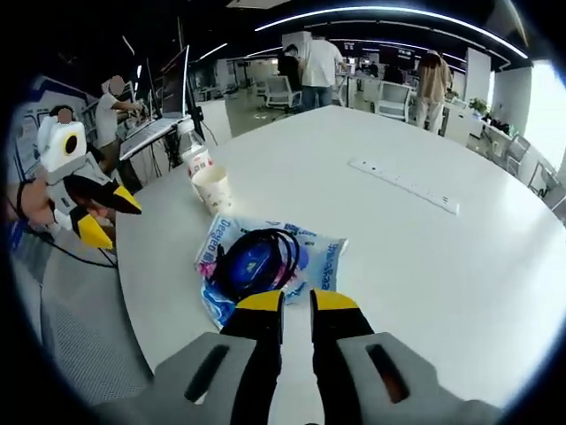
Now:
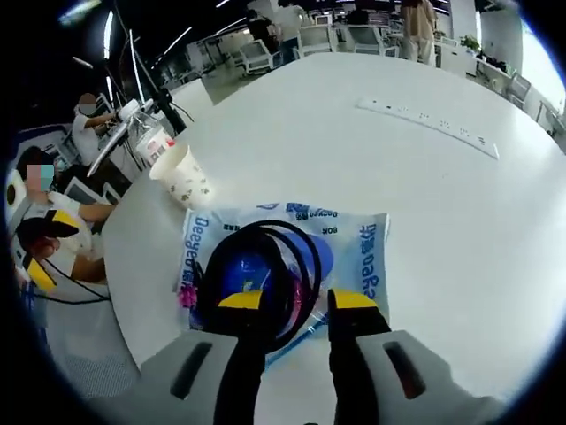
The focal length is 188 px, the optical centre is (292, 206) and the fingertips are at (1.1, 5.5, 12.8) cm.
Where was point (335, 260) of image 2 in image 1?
[309, 262]
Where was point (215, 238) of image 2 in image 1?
[233, 236]
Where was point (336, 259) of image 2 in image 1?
[310, 261]
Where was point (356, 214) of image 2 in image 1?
[328, 237]
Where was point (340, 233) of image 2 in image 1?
[315, 246]
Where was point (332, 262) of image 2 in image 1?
[307, 262]
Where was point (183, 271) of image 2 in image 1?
[205, 253]
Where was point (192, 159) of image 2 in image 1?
[226, 179]
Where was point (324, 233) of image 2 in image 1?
[305, 244]
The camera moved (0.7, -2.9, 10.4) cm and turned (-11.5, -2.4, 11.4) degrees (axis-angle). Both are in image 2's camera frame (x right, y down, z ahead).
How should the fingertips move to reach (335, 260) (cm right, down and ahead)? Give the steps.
Match in image 1: (309, 262)
Lens distortion: small
Without the rotation = (309, 262) rotated by (11.5, 2.4, -11.4) degrees = (323, 218)
Parallax in y = 218 − 260 = -42 px
Pixels from centre = 218 − 206 = 12 px
Depth = (focal length × move down − pixels from centre × move ahead) ÷ parallax = (188 × (-2.9) − 12 × 10.4) ÷ (-42) = (-545.2 − 124.8) ÷ (-42) = -670 ÷ (-42) = 16.0 cm
Right of the camera ≈ 3.9 cm
Down from the camera ≈ 4.8 cm
From the fingertips = (right, down, depth) − fingertips = (3.9, 4.8, 16.0) − (1.1, 5.5, 12.8) = (2.8, -0.7, 3.2) cm
If I closed now, would that point be between the fingertips? no
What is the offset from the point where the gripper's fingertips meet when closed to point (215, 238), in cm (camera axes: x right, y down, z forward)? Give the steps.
Match in image 1: (233, 236)
Lens distortion: too large to triangulate
Depth by eye ≈ 19.1 cm
Right of the camera ≈ -8.4 cm
Down from the camera ≈ 3.5 cm
From the fingertips = (right, down, depth) − fingertips = (-8.4, 3.5, 19.1) − (1.1, 5.5, 12.8) = (-9.5, -2.0, 6.3) cm
If I closed now, would that point be between the fingertips? no
